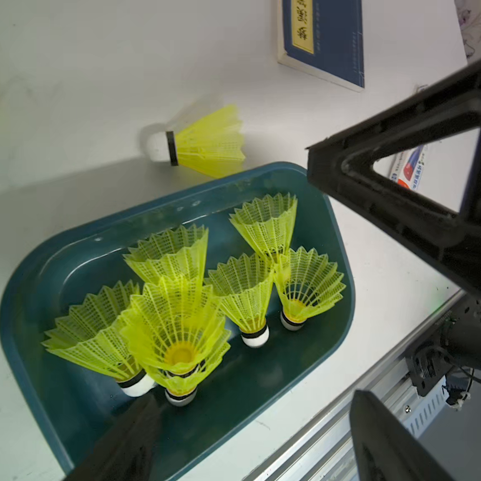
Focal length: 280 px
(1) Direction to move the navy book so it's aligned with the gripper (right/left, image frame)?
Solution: Left.
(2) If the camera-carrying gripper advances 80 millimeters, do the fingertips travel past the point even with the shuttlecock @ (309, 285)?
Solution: No.
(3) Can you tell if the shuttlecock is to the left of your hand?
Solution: No.
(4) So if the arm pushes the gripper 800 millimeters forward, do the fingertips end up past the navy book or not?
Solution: Yes.
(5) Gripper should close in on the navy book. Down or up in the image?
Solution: Up.
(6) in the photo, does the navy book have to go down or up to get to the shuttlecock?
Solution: Down.
